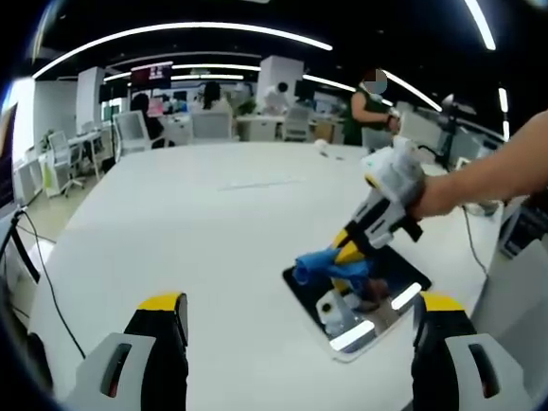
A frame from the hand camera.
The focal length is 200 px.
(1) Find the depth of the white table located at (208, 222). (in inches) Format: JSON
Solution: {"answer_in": 15.5}
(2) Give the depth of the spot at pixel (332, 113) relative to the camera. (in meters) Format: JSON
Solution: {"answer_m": 5.032}
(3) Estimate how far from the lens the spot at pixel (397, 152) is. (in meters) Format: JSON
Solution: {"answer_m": 0.199}
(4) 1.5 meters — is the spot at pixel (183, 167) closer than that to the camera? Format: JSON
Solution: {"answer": true}
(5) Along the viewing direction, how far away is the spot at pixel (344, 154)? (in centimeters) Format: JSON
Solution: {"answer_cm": 106.4}
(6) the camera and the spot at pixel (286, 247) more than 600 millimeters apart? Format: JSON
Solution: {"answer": false}
